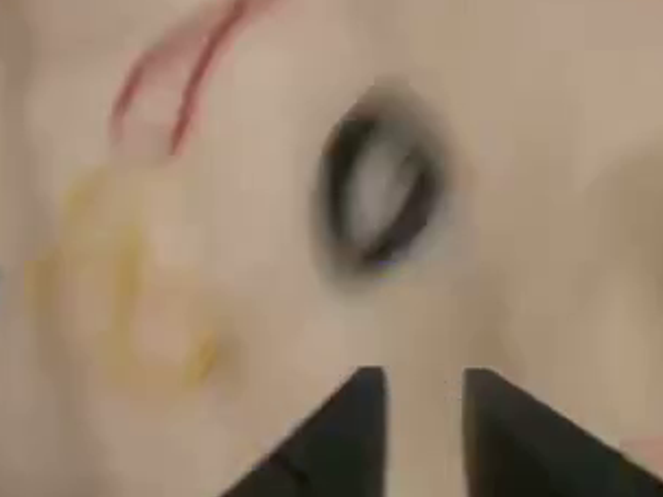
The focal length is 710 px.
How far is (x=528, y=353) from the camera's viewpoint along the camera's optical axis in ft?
0.721

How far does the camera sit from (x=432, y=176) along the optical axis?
0.230m

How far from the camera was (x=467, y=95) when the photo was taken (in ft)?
0.765

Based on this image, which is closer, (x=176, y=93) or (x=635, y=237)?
(x=635, y=237)

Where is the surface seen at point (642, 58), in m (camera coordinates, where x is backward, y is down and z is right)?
(-0.227, -0.062, 0.101)

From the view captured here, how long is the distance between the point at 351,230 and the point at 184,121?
0.069m

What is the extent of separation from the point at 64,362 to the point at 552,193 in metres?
0.171

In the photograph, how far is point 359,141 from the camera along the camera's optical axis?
23.5 centimetres

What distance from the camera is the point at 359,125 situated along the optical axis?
0.236 metres

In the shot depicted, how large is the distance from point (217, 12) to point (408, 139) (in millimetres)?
80

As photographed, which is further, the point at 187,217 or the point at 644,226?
the point at 187,217

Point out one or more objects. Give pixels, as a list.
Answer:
- black rubber band [379,185]

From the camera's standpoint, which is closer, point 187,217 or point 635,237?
point 635,237

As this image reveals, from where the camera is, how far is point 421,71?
236mm

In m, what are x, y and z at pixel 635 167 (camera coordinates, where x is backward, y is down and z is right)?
(-0.223, -0.026, 0.098)

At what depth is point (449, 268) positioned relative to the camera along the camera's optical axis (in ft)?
0.744

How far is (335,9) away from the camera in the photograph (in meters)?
0.243
